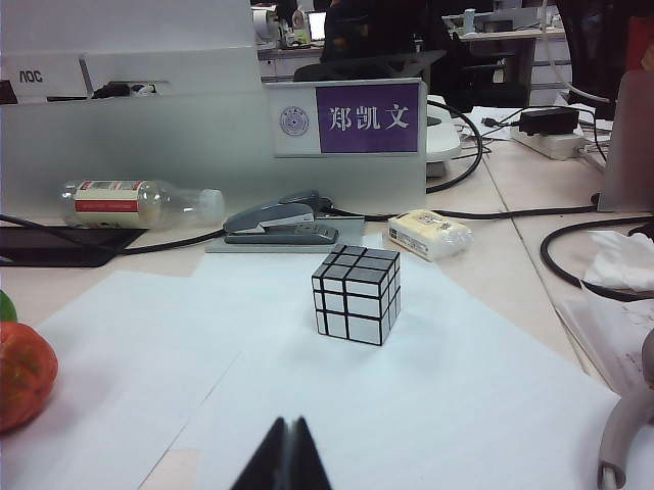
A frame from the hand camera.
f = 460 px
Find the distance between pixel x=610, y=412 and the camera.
approximately 29.4 cm
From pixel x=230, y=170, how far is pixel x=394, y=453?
approximately 43.8 cm
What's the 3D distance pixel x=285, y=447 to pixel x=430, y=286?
approximately 37.3 cm
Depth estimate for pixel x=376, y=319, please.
approximately 36.0 cm
